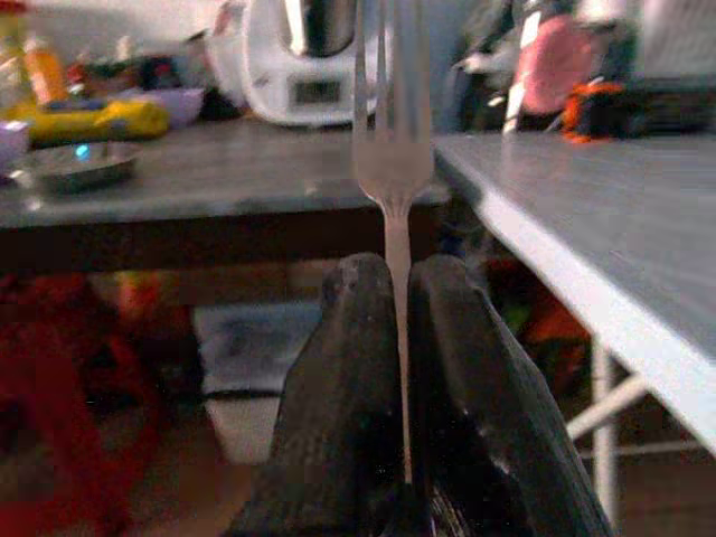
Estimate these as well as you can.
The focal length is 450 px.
What's the camera depth reading for the point at x=244, y=64? Tell me briefly. -> About 85.4 centimeters.
Order the point at x=460, y=170 and the point at x=627, y=288 by distance to the camera: which is closest? Answer in a sentence. -> Pretty sure it's the point at x=627, y=288.
Tell me the distance from the viewpoint to the point at x=519, y=246. Tell me briefly. -> Roughly 43.6 centimeters from the viewpoint.
I want to know how far the point at x=367, y=191 is from the camera. Answer in a sentence. -> It's roughly 11.9 centimeters from the lens.
I'm wondering how far the point at x=460, y=170 is from the point at x=244, y=64. Answer in a sentence. -> The distance is about 49.7 centimeters.
Measure the point at x=601, y=398 to the point at x=627, y=288, straight line. Tell me briefly. -> Approximately 40.5 centimeters.
Tell me the distance between the camera and the point at x=601, y=398. Answer in a sentence. -> It's about 62.4 centimeters away.
